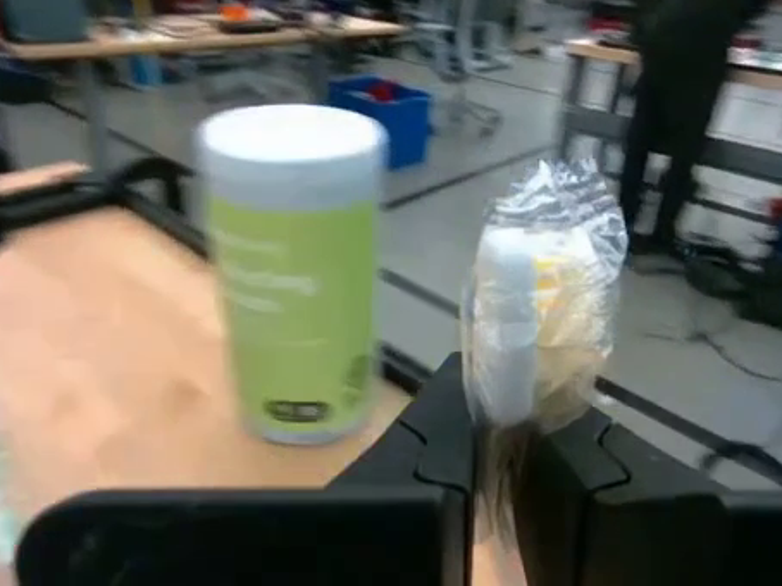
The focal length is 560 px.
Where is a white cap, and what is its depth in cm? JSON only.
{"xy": [291, 157], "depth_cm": 28.6}
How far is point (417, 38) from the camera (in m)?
3.76
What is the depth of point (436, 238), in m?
2.50
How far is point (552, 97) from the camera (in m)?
4.81
